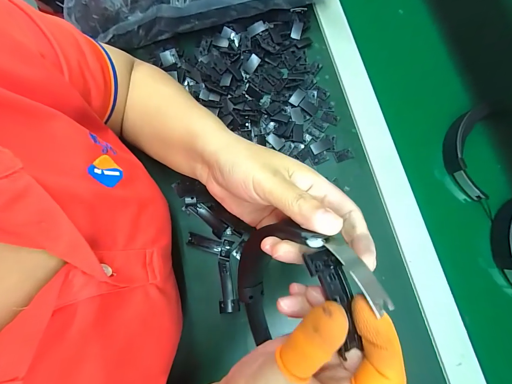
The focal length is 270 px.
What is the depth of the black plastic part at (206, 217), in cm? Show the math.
Edges: (183, 198), (224, 233)
Actual size ≈ 7.1 cm
Size in pixels = √((224 - 183)² + (233 - 198)²) = 54 px
Distance from the camera = focal length × actual size / size in pixels = 270 × 7.1 / 54 = 35.5 cm
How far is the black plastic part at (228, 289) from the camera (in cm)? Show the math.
Edges: (225, 259), (229, 313)
Actual size ≈ 6.7 cm
Size in pixels = √((229 - 225)² + (313 - 259)²) = 54 px
Distance from the camera = focal length × actual size / size in pixels = 270 × 6.7 / 54 = 33.5 cm
